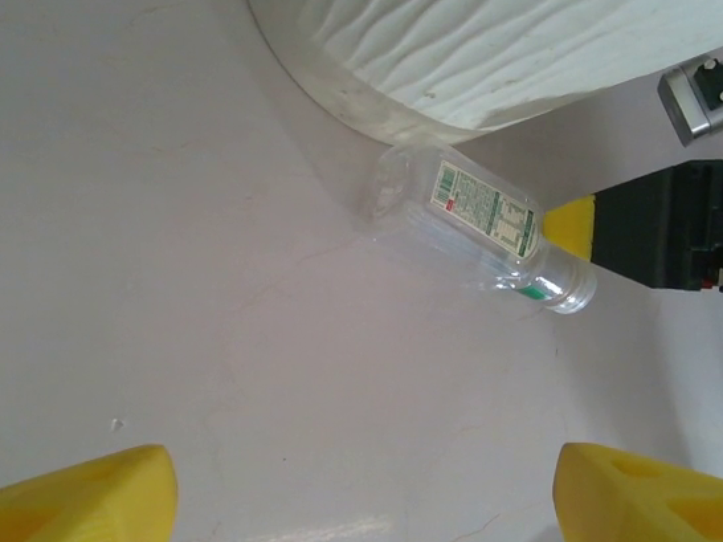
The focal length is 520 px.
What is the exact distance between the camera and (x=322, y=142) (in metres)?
0.308

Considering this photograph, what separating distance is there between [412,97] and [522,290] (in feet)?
0.461

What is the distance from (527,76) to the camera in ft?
0.743

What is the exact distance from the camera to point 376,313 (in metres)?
0.314

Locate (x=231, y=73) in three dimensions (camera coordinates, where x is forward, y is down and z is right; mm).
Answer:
(285, -108, -72)

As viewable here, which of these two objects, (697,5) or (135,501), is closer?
(135,501)

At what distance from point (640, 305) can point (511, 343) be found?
0.153 m

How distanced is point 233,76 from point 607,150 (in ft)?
1.040

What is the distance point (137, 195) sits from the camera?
255mm

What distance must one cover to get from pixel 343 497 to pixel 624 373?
0.860ft

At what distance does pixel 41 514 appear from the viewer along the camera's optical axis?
0.070 meters

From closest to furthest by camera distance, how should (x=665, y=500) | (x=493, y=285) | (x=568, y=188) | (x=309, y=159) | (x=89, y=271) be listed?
1. (x=665, y=500)
2. (x=89, y=271)
3. (x=309, y=159)
4. (x=493, y=285)
5. (x=568, y=188)

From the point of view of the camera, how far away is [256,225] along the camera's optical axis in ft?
0.930

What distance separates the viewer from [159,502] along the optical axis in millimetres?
87

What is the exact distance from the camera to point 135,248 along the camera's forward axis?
25.2 centimetres

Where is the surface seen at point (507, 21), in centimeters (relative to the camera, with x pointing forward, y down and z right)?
(19.5, -9.3, 5.5)

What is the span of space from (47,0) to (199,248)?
0.446ft

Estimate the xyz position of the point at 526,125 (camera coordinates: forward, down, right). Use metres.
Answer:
(0.394, -0.110, 0.124)

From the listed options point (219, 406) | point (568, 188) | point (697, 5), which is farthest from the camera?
point (568, 188)

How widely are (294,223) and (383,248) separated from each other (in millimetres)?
59

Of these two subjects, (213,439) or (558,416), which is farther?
(558,416)

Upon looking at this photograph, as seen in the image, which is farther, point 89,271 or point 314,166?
point 314,166

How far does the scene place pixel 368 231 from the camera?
31.7 centimetres
